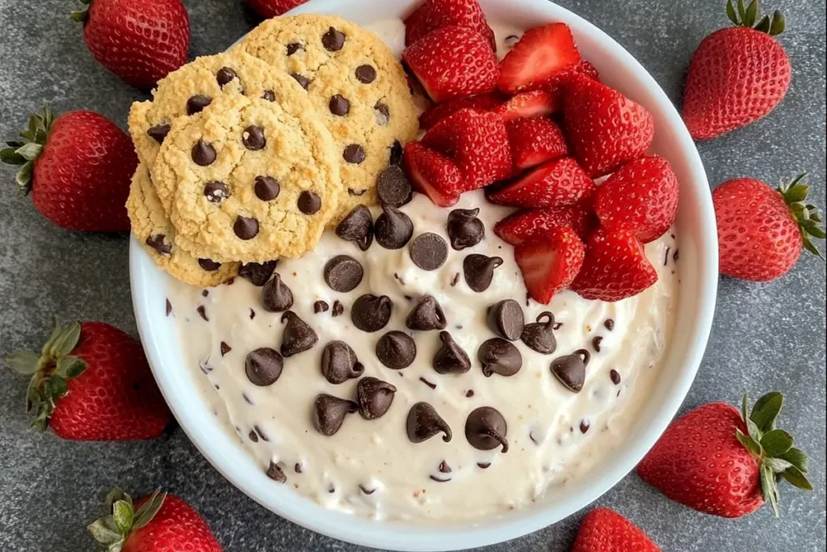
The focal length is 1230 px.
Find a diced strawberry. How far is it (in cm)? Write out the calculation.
Pixel: (547, 186)
Endpoints: (488, 199), (589, 178)
Apparent size = sqrt((589 - 488)^2 + (199 - 178)^2) = 103 px
True size ≈ 2.7 cm
Distance = focal length * true size / apparent size = 1230 * 2.7 / 103 = 32.2 cm
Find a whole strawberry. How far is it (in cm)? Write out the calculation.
Pixel: (727, 458)
Endpoints: (638, 470), (799, 450)
Apparent size = sqrt((799 - 638)^2 + (470 - 450)^2) = 162 px
True size ≈ 4.7 cm
Distance = focal length * true size / apparent size = 1230 * 4.7 / 162 = 35.7 cm
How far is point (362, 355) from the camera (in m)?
0.322
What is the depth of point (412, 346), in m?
0.320
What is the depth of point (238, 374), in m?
0.323
